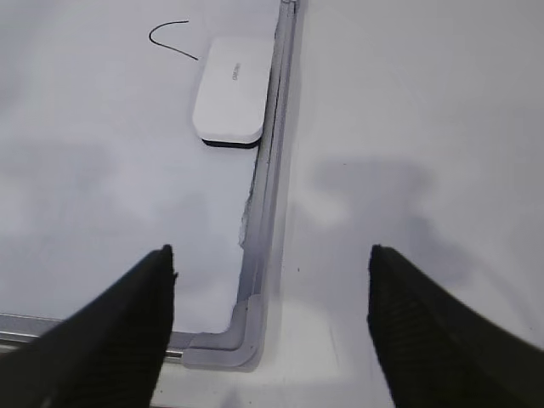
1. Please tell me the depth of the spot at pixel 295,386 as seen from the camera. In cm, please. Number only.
27.4
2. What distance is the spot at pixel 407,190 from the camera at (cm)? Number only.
36.2
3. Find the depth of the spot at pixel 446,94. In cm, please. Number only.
42.8
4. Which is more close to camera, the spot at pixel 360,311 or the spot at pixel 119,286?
spot at pixel 119,286
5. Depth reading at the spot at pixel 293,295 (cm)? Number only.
30.7
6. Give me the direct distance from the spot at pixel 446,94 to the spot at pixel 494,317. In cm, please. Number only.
22.7
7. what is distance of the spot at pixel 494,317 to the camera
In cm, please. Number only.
30.5
